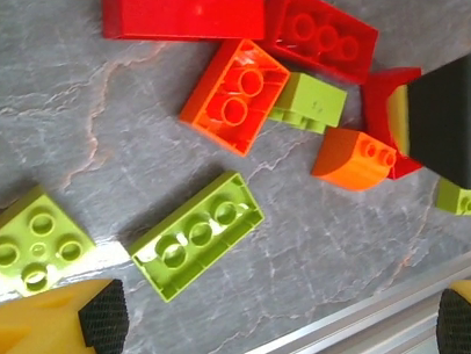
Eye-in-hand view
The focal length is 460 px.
Operator: If every pixel's x is replaced by image width minus x, does the orange brick at (353,160) then sit to the left or right of the small lime green square brick at (33,241)?
Robot: left
Operator: If I put my fingers on the right side of the small lime green square brick at (33,241), from the camera's view, are they between the small lime green square brick at (33,241) and the orange brick at (353,160)?
Robot: yes
